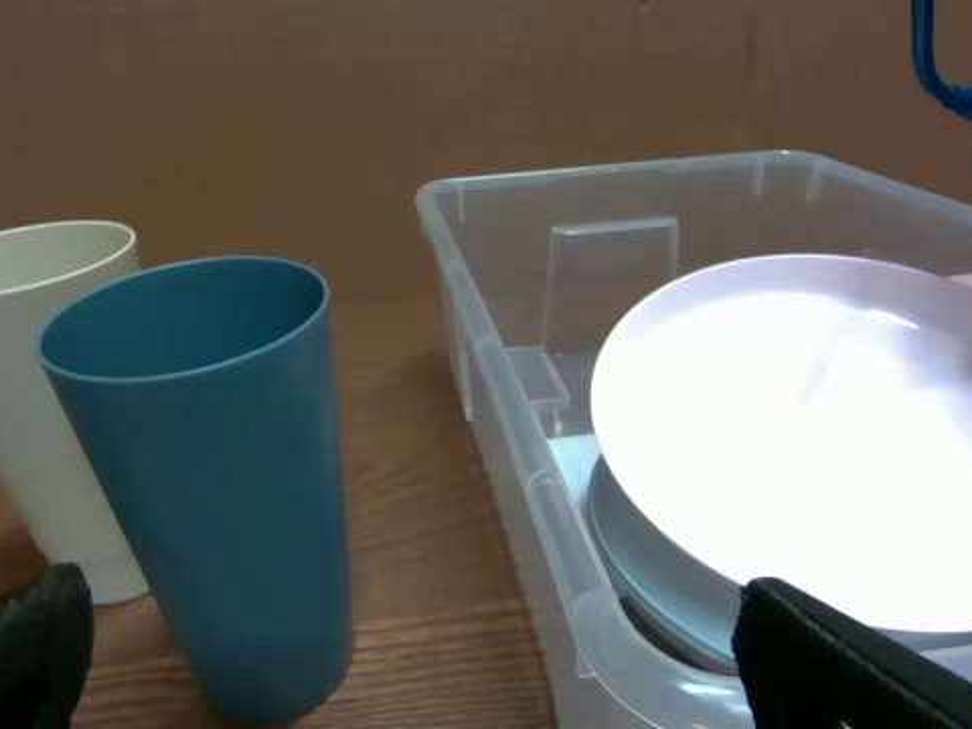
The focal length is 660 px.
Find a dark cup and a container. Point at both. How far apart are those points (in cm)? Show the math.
Dark cup: at (199, 345), depth ~ 25.5 cm
Container: at (559, 241), depth ~ 45.9 cm
Difference in the image plane ~ 19.9 cm
Depth difference = 45.9 - 25.5 = 20.4 cm
Distance = sqrt(difference in the image plane**2 + depth difference**2) = sqrt(19.9**2 + 20.4**2) = 28.5 cm
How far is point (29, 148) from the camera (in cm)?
53.0
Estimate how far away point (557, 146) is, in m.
0.582
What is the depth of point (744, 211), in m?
0.463
